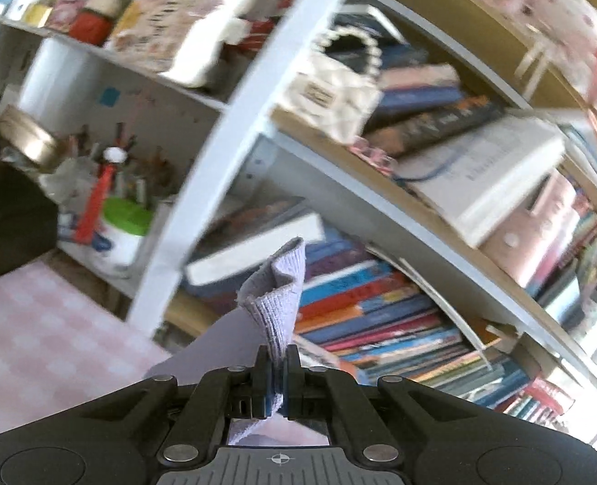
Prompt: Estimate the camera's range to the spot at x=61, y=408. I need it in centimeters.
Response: 23.3 cm.

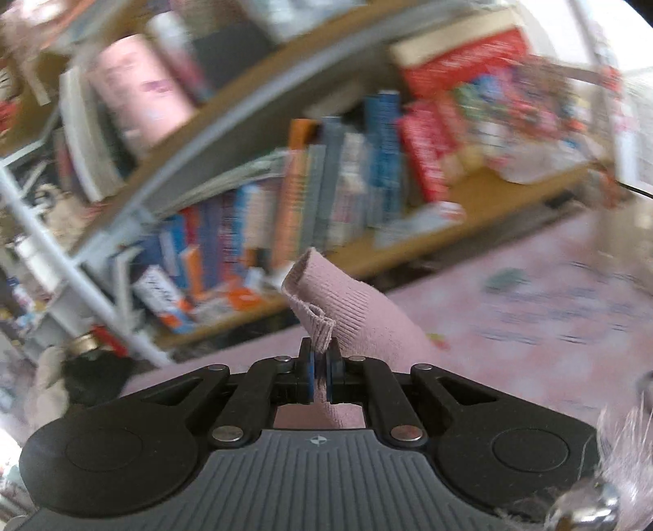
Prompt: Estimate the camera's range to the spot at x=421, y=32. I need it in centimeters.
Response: 27.3 cm.

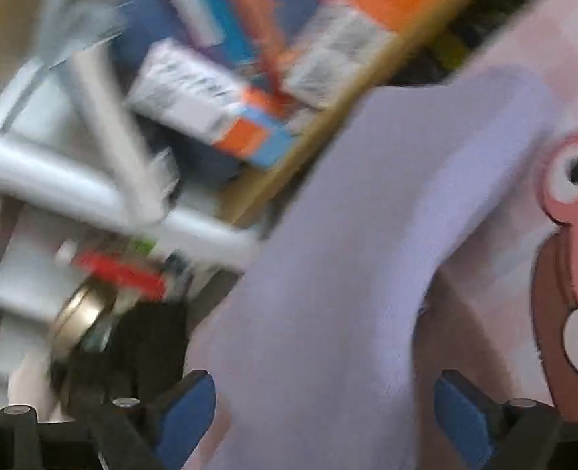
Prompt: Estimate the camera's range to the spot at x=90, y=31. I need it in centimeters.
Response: 59.5 cm.

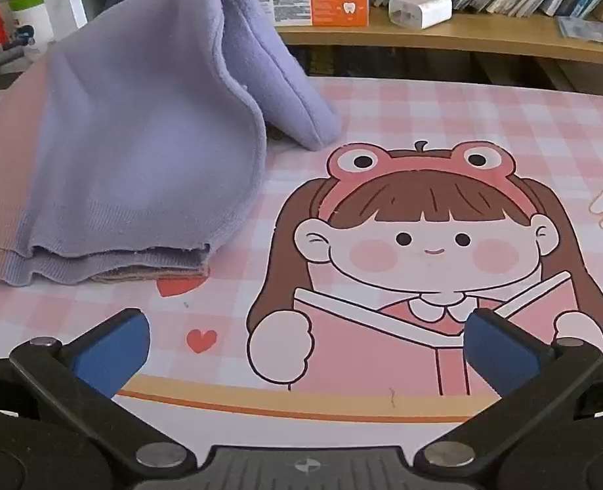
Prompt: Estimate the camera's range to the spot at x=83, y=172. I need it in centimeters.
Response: 32.3 cm.

